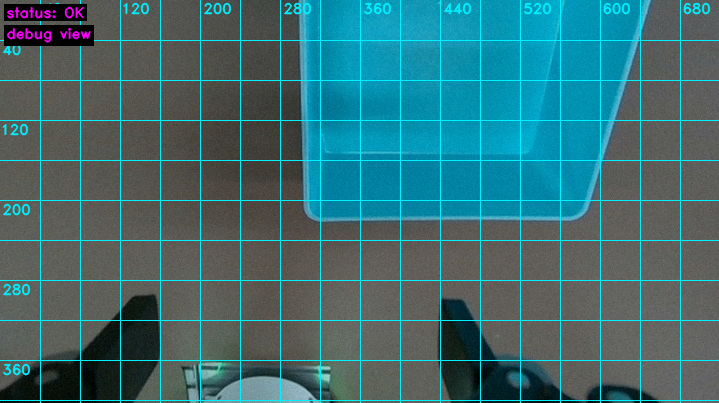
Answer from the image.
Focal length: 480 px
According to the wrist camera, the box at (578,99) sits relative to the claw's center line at 64 millimeters up.
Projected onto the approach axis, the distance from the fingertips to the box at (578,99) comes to 242 millimeters.
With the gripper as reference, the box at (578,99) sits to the right.
